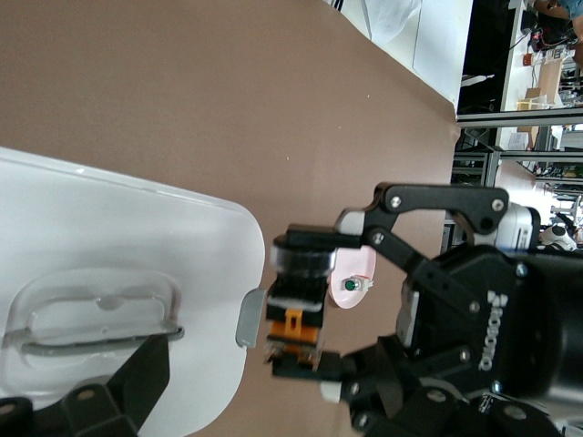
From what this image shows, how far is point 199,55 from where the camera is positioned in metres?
0.46

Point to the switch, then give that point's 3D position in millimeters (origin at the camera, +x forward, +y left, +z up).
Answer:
(297, 300), at (159, -1, -35)

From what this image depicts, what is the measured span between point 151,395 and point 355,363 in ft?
0.31

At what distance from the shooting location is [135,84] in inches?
16.06

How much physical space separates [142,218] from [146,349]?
171 mm

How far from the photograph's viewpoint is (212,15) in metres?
0.47

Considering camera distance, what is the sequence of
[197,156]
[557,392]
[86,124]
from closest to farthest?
[557,392], [86,124], [197,156]

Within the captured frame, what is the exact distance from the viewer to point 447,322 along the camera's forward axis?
6.14 inches

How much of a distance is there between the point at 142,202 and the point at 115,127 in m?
0.17

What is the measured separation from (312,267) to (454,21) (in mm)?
1225

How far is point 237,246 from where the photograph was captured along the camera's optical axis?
35.9 centimetres

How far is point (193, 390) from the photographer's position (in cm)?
34.3

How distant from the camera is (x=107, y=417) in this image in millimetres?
90

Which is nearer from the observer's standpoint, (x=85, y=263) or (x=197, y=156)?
(x=85, y=263)

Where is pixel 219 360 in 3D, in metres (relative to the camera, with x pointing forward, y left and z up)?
(0.360, 0.077, -0.142)

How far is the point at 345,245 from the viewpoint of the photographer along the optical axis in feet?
0.54

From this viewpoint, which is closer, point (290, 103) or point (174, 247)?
point (174, 247)

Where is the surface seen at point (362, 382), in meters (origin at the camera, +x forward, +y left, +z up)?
(0.168, -0.032, -0.077)
